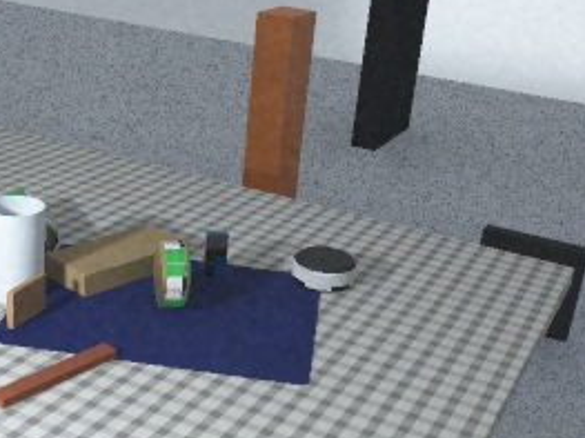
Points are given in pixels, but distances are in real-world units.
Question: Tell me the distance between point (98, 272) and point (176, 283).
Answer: 12 cm.

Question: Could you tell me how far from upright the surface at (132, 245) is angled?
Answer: 89°.

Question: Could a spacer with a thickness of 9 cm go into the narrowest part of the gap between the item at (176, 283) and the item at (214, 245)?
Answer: No.

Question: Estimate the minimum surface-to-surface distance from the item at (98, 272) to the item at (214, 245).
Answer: 3 cm.

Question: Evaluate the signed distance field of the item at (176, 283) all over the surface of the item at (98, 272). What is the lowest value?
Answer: 4 cm.

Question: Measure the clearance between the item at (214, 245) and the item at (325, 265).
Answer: 9 cm.

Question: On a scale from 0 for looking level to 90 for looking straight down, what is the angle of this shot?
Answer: 21°.

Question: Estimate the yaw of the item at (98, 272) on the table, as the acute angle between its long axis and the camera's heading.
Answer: 38°.

